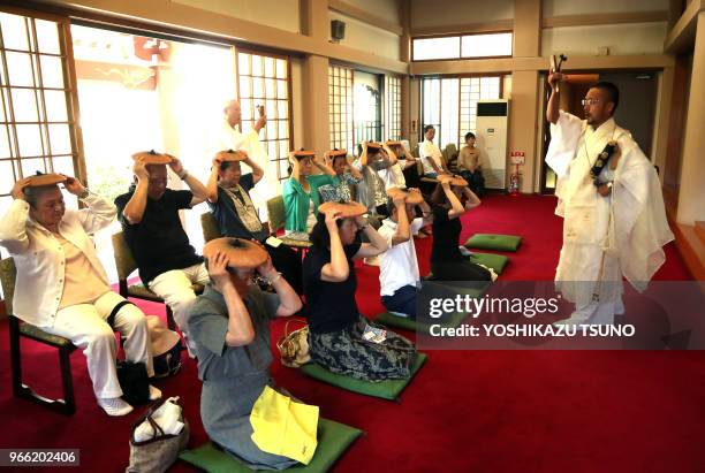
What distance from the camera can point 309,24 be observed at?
6664 millimetres

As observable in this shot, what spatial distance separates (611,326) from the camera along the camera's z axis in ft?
11.6

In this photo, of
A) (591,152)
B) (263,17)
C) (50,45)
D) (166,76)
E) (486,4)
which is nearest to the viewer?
(591,152)

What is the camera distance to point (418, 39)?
10055mm

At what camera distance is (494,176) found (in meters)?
9.62

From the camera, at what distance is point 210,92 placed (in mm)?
7086

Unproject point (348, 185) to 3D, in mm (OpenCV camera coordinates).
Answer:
(-40, -506, 5316)

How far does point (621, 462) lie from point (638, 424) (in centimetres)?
36

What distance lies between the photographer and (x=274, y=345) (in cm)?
339

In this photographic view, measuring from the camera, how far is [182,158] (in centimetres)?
766

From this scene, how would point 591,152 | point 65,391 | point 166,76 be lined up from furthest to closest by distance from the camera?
point 166,76 > point 591,152 > point 65,391

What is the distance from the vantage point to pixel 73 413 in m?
2.64

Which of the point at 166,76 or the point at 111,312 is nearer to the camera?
the point at 111,312

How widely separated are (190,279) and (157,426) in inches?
49.2

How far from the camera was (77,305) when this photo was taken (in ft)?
8.87

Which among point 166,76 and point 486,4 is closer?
point 166,76

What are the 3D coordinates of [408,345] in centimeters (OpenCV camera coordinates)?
(31, 62, 300)

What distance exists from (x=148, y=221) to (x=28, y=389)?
107cm

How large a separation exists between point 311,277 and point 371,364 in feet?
1.83

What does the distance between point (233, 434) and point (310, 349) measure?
89 centimetres

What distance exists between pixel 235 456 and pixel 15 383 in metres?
1.46

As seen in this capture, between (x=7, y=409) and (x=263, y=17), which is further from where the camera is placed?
(x=263, y=17)

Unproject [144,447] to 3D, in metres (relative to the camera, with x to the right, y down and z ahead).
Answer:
(-0.82, 0.84, 2.11)
